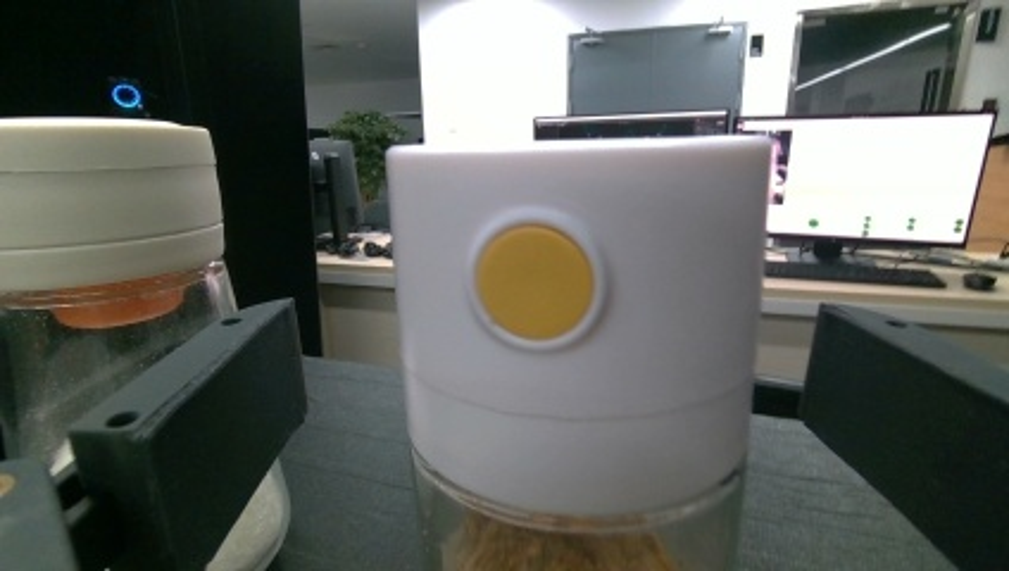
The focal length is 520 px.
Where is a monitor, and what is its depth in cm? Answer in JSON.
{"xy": [874, 184], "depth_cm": 140.5}
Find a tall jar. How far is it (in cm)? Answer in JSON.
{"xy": [113, 272], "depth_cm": 13.2}
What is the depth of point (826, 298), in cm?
125.0
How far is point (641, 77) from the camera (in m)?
3.04
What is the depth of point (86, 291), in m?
0.13
